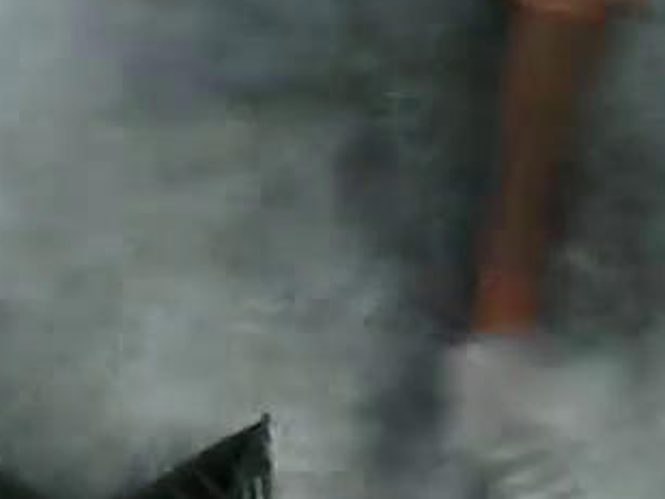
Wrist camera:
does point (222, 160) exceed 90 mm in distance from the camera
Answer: Yes.
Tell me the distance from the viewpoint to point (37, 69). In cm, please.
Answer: Around 16.6 cm.
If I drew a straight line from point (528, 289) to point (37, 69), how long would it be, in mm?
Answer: Around 90 mm.
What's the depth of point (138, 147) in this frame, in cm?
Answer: Around 16.3 cm.
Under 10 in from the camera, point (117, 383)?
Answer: Yes.
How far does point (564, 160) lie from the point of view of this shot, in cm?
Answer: Around 14.7 cm.
